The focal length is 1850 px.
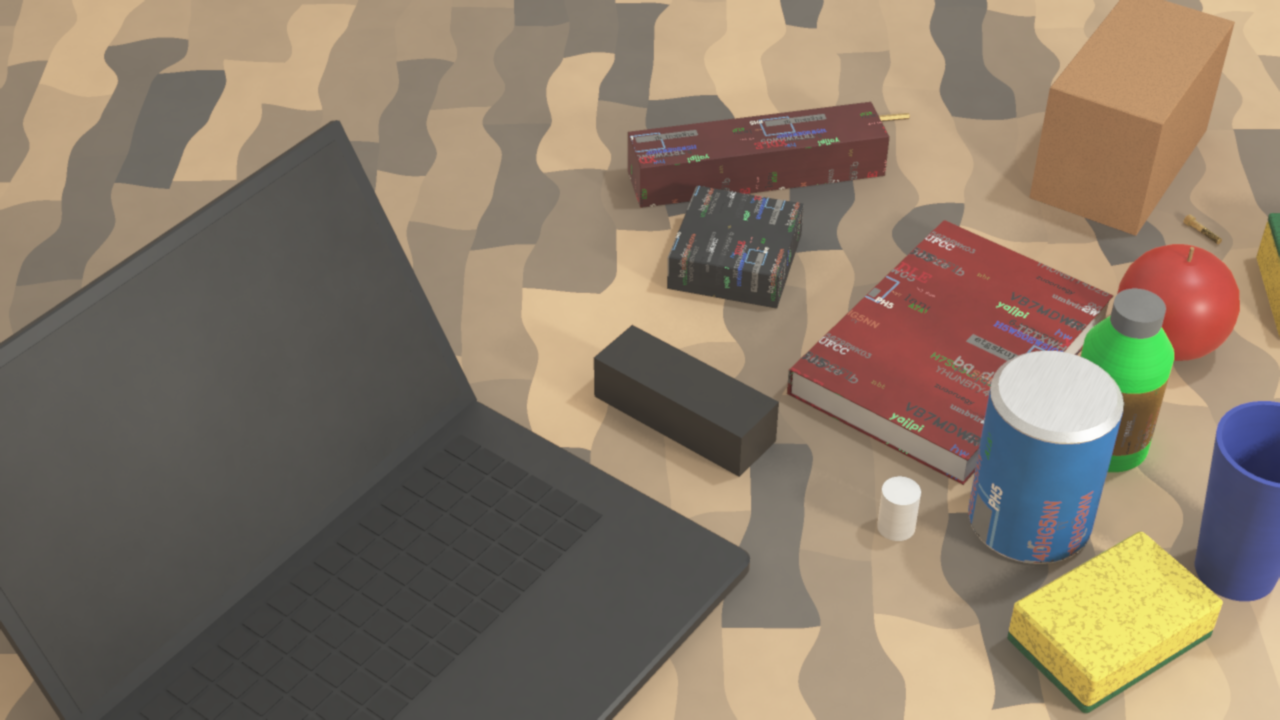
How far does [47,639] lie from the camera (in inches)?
38.18

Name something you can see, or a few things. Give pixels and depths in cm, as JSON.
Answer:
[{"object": "book", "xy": [942, 345], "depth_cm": 119.5}, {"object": "bolt", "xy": [1201, 228], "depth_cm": 130.9}]

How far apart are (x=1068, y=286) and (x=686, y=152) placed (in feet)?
0.935

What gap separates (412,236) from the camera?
1309 mm

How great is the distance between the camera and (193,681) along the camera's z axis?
1.010 m

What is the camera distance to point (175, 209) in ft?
4.367

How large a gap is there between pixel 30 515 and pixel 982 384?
22.69 inches

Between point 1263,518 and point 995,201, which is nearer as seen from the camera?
point 1263,518

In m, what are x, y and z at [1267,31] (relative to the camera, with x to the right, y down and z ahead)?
(0.511, -0.267, 1.503)

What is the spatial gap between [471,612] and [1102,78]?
0.587 meters

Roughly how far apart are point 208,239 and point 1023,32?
752 mm

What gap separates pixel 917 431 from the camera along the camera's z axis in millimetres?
1138

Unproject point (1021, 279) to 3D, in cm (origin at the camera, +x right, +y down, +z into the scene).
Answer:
(25.7, -5.4, 124.2)

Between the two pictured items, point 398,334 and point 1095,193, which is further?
point 1095,193

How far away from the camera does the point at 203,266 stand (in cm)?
103.1

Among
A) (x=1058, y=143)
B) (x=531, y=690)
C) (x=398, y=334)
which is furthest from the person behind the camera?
(x=1058, y=143)

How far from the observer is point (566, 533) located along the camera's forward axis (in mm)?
1089

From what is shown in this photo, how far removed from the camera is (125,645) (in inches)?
39.45
